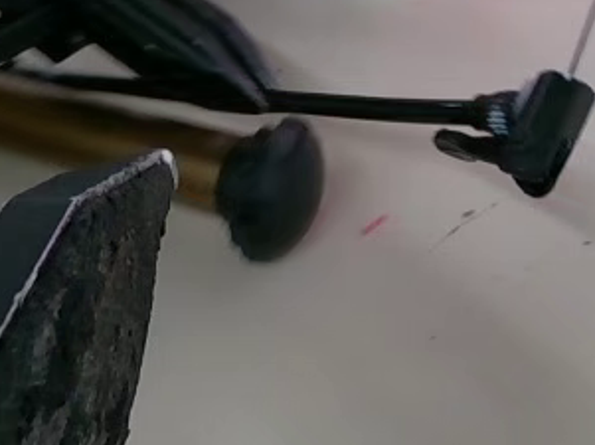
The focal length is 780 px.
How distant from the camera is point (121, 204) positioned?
0.086 m

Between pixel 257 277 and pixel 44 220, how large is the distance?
18.7 centimetres

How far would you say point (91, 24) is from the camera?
25.1 centimetres

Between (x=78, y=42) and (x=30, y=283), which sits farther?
(x=78, y=42)

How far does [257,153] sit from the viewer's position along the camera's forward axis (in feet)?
0.784

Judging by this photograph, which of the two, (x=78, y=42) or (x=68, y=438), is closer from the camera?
(x=68, y=438)

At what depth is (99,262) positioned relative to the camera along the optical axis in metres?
0.080

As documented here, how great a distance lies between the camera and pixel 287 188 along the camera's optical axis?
23.9cm

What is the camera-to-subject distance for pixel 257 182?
0.774 ft

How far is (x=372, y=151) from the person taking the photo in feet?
0.947

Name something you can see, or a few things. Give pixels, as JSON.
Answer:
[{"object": "needle", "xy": [586, 32]}]

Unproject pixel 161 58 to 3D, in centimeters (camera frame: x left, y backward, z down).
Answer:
(4.3, -24.8, -5.3)

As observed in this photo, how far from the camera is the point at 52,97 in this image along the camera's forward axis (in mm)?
290

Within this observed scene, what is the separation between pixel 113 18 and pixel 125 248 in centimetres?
17.7

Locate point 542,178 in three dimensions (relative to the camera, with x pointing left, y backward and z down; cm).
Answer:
(-8.1, -25.1, -1.4)

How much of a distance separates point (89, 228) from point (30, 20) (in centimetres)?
19.3

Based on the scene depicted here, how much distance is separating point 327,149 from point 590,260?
104mm
